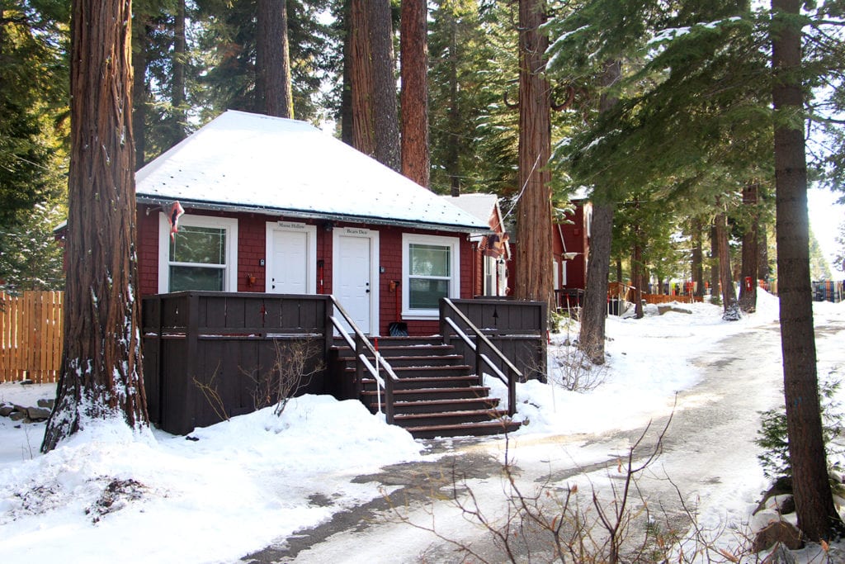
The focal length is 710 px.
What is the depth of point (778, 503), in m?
6.287
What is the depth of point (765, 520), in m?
6.074
